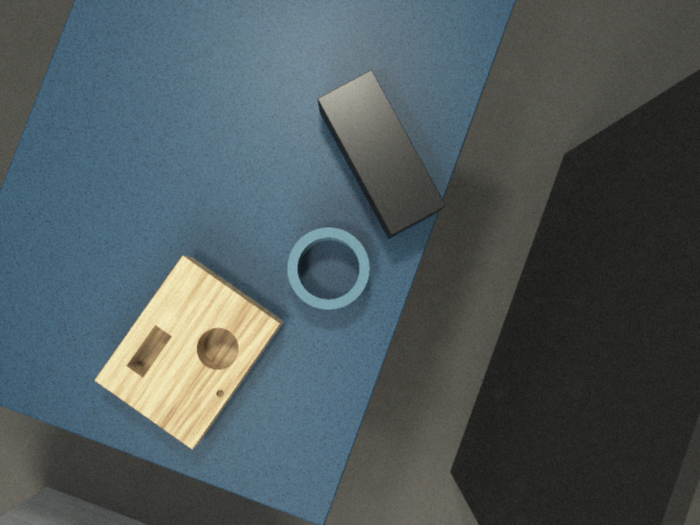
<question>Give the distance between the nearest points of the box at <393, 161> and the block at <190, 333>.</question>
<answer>17.1 centimeters.</answer>
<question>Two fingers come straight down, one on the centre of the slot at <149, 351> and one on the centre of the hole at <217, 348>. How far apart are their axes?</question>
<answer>8.3 centimeters.</answer>
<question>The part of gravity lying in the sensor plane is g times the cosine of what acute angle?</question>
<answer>88°.</answer>
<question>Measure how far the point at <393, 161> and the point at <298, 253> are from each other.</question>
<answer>16.0 centimeters.</answer>
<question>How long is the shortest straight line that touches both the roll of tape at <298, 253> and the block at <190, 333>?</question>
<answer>3.9 centimeters.</answer>
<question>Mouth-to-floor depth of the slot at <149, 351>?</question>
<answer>3.9 centimeters.</answer>
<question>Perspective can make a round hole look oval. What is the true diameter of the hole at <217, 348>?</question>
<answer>5.1 centimeters.</answer>
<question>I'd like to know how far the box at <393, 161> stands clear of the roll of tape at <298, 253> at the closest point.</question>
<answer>3.5 centimeters.</answer>
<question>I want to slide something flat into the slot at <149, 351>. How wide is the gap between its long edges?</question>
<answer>2.5 centimeters.</answer>
